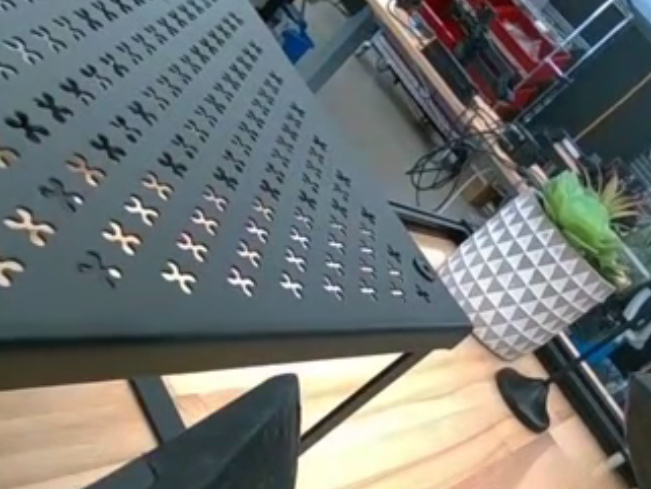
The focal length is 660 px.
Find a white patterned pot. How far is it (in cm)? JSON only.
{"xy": [522, 285], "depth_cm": 60.7}
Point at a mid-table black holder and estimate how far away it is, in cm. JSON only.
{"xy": [67, 205], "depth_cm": 10.7}
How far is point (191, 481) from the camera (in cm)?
6.9
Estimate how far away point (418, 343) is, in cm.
19.4
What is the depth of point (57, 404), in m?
0.242
